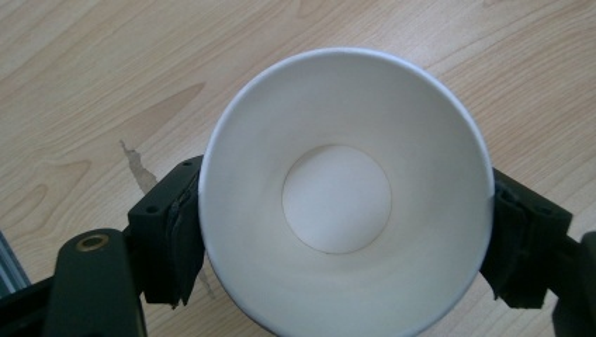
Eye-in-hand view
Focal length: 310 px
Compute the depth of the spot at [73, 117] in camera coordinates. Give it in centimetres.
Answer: about 16.0 centimetres
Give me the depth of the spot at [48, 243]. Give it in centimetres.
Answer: about 15.2 centimetres
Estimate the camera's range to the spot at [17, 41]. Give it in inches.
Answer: about 6.5 inches
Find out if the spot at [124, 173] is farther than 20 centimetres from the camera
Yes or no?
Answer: no
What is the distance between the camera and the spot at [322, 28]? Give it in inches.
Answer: about 6.5 inches
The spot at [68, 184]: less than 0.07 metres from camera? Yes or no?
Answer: no
